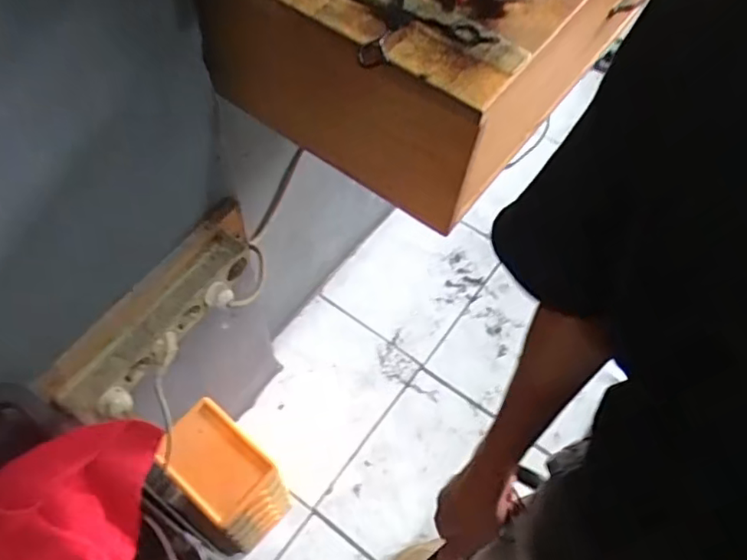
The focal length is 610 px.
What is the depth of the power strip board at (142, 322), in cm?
73.1
